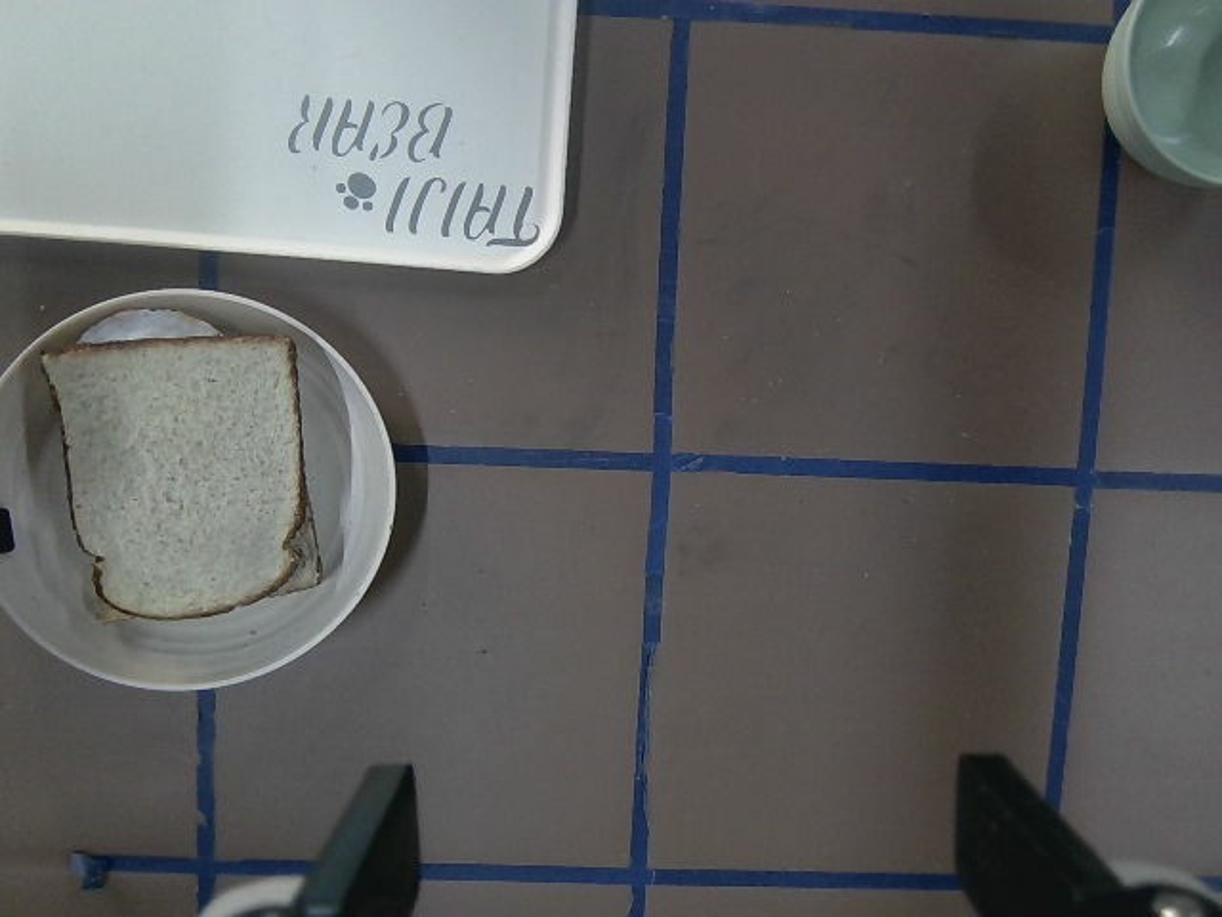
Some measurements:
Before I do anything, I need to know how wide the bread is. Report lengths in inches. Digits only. 4.6
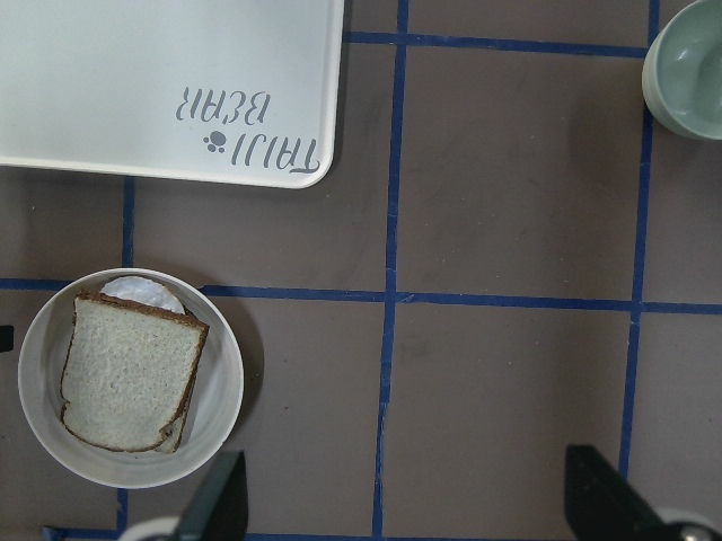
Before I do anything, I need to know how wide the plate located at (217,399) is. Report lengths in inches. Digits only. 7.9
